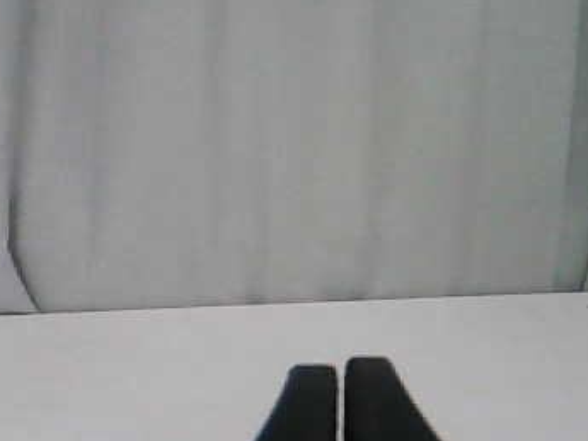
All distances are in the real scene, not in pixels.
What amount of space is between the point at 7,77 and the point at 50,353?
0.197 metres

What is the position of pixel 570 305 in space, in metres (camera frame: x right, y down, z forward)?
(0.229, 0.071, 0.687)

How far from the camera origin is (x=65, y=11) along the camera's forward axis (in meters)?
0.593

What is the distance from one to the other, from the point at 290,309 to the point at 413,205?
0.130 meters

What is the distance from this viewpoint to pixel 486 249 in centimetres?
69.1

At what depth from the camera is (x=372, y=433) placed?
0.091 m

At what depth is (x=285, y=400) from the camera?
10.0 centimetres

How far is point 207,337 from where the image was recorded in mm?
640

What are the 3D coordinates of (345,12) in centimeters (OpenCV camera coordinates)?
(3.7, -15.2, 61.1)

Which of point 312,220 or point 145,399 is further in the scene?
point 312,220

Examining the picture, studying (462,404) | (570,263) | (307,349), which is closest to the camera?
(462,404)

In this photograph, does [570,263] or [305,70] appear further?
[570,263]

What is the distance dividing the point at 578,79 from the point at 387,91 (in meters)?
0.156

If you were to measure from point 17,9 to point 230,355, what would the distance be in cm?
28.2

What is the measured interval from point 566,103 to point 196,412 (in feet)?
1.209

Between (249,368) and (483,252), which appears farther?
(483,252)

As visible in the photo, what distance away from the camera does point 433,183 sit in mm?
665

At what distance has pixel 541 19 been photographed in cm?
62.9

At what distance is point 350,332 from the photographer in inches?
25.41

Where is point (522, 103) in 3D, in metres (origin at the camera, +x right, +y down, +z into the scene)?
(0.180, -0.092, 0.650)

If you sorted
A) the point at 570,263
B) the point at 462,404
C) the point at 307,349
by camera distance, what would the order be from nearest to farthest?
1. the point at 462,404
2. the point at 307,349
3. the point at 570,263

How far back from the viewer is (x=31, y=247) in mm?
648

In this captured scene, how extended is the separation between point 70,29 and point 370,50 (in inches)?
8.39
